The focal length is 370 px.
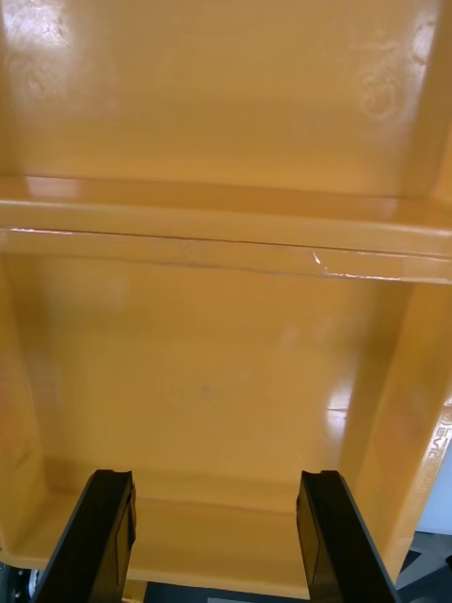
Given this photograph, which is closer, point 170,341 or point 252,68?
point 252,68

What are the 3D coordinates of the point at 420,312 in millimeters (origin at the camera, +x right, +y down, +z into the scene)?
(143, 8, 262)

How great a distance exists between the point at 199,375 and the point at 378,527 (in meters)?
0.19

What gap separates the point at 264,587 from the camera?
1.021 ft

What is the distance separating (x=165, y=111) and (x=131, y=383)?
211mm

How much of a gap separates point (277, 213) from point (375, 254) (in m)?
0.06

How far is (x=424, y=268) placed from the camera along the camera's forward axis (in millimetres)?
195

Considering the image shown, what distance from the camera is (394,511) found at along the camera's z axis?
0.28 m

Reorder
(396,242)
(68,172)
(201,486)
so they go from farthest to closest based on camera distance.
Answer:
(201,486), (68,172), (396,242)

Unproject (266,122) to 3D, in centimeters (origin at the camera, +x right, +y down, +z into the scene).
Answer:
(3.0, -11.1, 22.9)

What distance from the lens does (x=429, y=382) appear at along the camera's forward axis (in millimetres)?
247

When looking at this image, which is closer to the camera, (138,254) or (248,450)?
(138,254)

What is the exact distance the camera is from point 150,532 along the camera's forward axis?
1.133 ft

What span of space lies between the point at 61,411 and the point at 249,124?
0.28 m

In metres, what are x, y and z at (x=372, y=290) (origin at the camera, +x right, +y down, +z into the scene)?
(0.112, -0.008, 0.269)

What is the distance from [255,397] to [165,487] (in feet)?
0.47

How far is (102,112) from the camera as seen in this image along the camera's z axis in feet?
0.77

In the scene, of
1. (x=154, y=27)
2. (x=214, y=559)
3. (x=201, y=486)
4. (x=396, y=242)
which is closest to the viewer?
(x=396, y=242)

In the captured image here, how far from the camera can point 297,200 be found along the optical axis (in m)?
0.23

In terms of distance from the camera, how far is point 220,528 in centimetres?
35.2

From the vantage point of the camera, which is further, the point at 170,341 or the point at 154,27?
the point at 170,341

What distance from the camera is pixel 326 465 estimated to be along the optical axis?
33.8 centimetres

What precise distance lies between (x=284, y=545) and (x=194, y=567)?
84 millimetres
